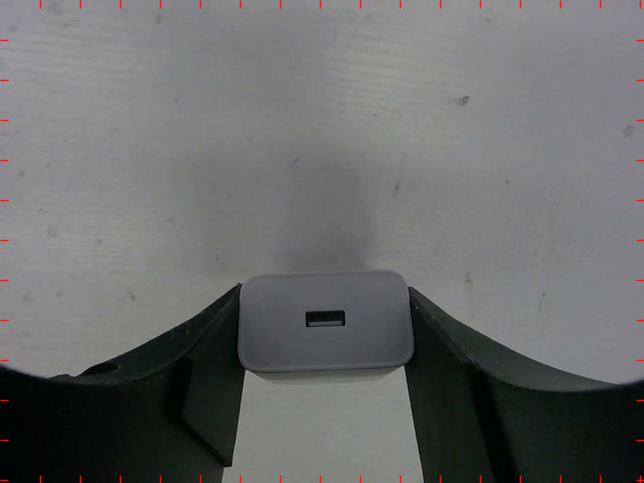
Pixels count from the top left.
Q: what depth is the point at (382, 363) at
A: Depth: 0.12 metres.
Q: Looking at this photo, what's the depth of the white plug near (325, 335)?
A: Its depth is about 0.12 metres.
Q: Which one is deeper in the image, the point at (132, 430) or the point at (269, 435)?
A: The point at (269, 435) is the more distant one.
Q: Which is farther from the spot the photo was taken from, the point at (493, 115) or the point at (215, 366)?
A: The point at (493, 115) is more distant.
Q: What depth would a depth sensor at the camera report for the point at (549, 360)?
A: The depth is 0.22 metres.
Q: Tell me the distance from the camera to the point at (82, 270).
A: The depth is 0.17 metres.
